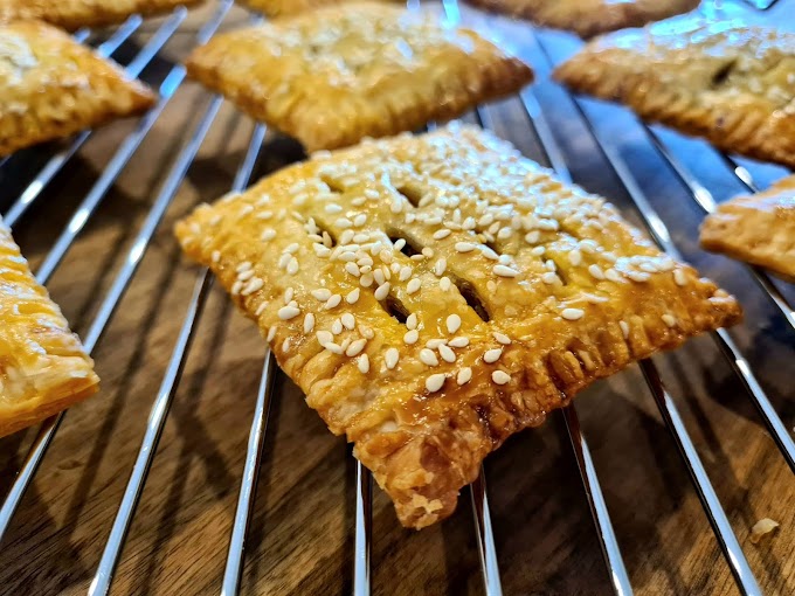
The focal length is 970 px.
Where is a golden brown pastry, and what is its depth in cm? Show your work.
Pixel: (443, 299)
Edges: (181, 243), (738, 318)
Size in pixels = √((738 − 181)² + (318 − 243)²) = 562 px
Actual size ≈ 9.2 cm
Depth = focal length × actual size ÷ size in pixels = 970 × 9.2 ÷ 562 = 15.9 cm
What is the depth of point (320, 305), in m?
0.16
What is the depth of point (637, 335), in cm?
15.6
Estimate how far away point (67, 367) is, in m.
0.15
